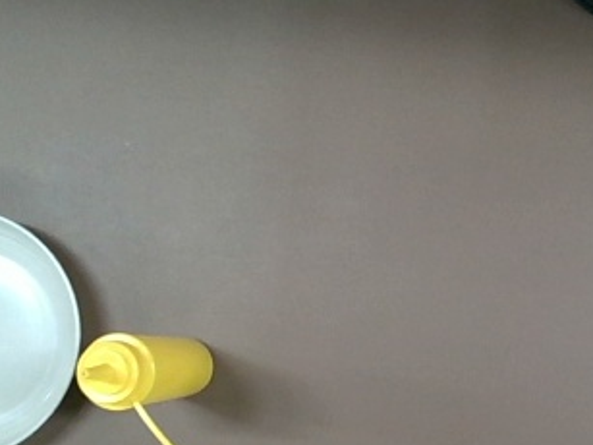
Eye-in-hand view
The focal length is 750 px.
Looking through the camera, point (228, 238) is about 0.624 meters away.
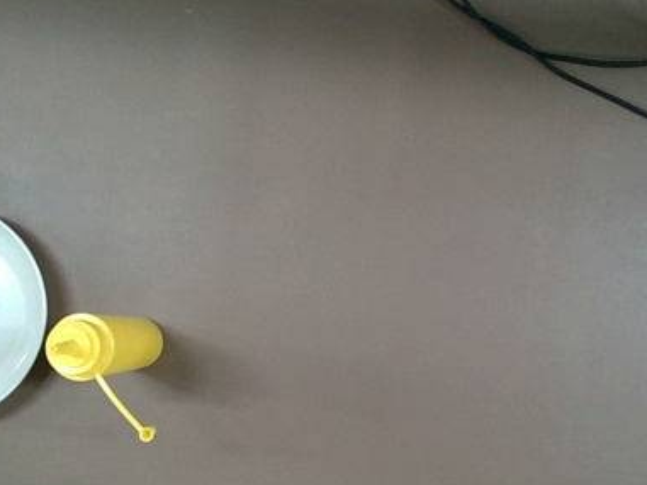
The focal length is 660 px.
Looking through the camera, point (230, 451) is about 0.585 meters away.
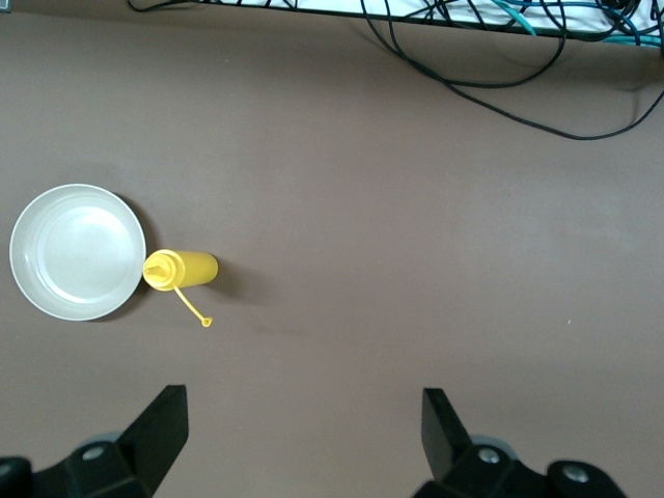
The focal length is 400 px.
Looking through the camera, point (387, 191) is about 0.596 meters away.
